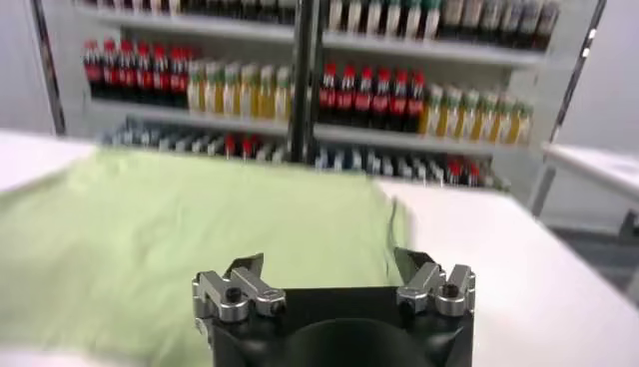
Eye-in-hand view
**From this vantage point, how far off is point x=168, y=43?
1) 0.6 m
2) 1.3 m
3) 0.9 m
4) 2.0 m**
2

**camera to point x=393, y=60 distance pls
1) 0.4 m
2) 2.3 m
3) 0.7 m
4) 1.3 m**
4

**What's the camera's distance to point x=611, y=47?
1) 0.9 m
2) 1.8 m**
2

